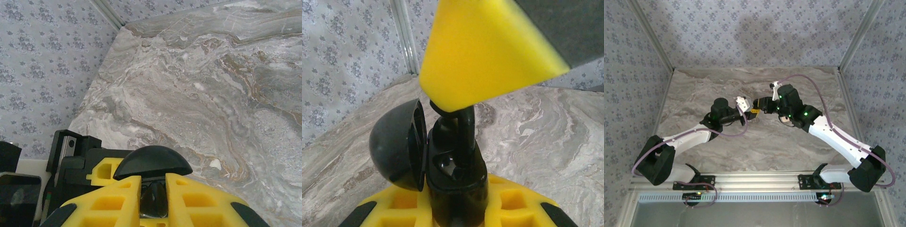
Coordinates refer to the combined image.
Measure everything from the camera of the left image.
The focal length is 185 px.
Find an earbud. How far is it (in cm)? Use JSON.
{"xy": [153, 201], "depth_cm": 9.2}
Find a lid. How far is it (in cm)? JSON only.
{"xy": [152, 163], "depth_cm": 10.1}
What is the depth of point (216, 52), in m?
0.440
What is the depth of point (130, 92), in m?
0.551
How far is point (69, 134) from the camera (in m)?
0.158
